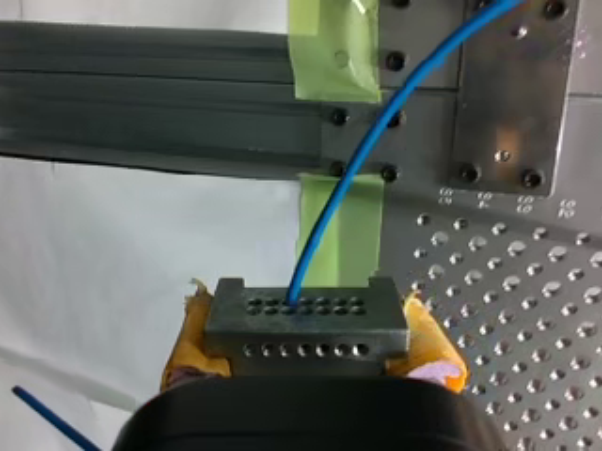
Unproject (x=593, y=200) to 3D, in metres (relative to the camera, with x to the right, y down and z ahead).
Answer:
(0.145, -0.013, 0.285)

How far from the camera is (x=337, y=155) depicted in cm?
32.4

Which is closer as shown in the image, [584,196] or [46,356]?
[584,196]

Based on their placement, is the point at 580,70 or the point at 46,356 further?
the point at 46,356

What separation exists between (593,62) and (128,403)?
1.282 ft

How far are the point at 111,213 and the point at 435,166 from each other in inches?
8.86

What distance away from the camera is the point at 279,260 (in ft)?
1.17

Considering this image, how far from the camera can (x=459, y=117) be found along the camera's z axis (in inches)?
11.52

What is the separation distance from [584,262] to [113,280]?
30.8cm

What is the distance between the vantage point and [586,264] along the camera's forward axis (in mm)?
293

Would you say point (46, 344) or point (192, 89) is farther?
point (46, 344)

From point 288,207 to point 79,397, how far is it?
0.863 feet

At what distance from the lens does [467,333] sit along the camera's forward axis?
32.6 cm

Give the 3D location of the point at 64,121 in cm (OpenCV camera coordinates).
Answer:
(-16.2, -7.2, 39.1)

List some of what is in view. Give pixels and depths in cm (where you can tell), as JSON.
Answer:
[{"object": "white sheet", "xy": [85, 282], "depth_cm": 42.6}, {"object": "grey connector", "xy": [305, 326]}, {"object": "blue cable", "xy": [343, 179]}]

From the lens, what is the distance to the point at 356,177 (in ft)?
1.06

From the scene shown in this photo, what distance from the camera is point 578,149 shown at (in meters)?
0.28

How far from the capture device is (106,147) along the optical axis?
0.39 m
